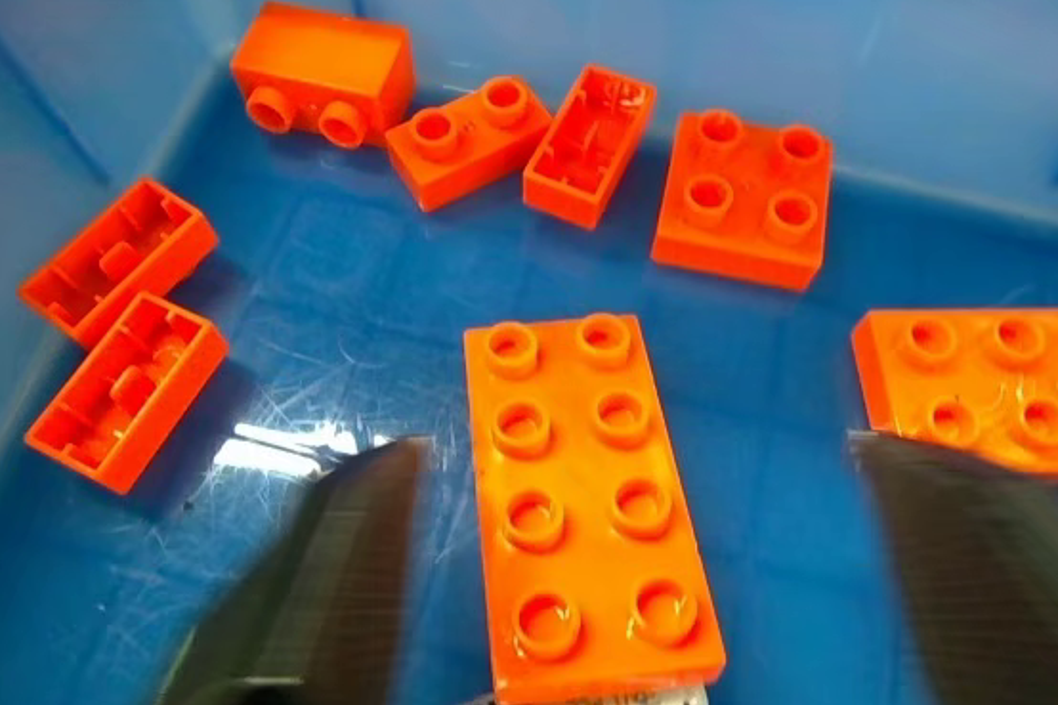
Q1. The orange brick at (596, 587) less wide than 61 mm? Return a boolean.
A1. true

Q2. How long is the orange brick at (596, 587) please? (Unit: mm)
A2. 65

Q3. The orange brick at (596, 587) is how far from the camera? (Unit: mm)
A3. 114

